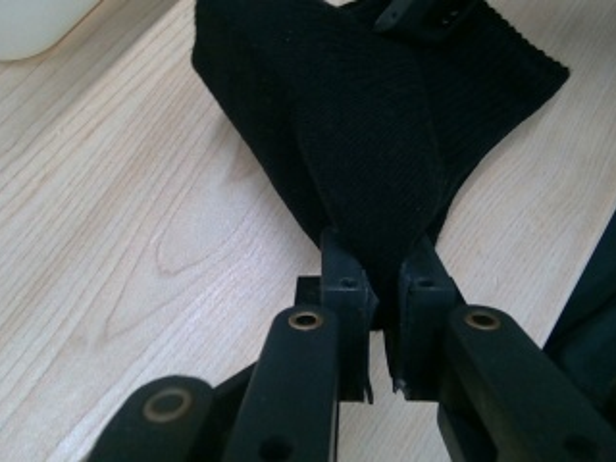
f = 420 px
Depth reading at the cloth at (382, 124)?
(A) 66mm
(B) 98mm
(B) 98mm
From the cloth at (382, 124), how far is the surface at (114, 33)?
(A) 276mm
(B) 136mm
(B) 136mm
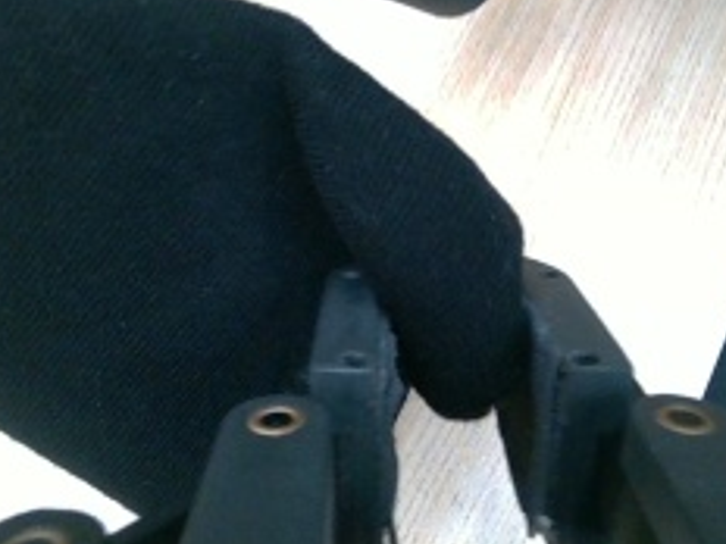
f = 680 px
Depth reading at the surface at (420, 151)?
(A) 58mm
(B) 88mm
(B) 88mm
From the surface at (195, 339), how far is the black cloth at (98, 214)? A rough figure will do.
21mm
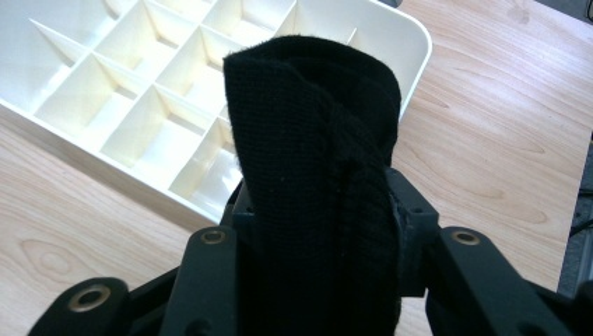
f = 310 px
Depth reading at the rolled black cloth at (315, 140)?
(A) 61mm
(B) 110mm
(C) 19mm
(D) 34mm
(A) 61mm
From the rolled black cloth at (315, 140), how far is the surface at (371, 223)?
(A) 13mm
(B) 41mm
(C) 23mm
(C) 23mm
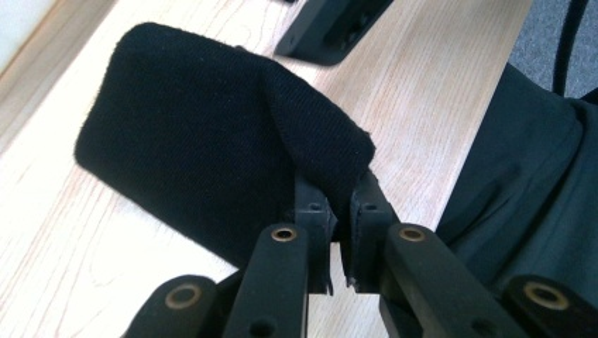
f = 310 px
Depth reading at the black knitted cloth at (205, 148)?
(A) 45mm
(B) 210mm
(C) 21mm
(D) 98mm
(D) 98mm
From the black knitted cloth at (205, 148), how far is the surface at (127, 100)?
(A) 27mm
(B) 3mm
(C) 7mm
(D) 13mm
(A) 27mm
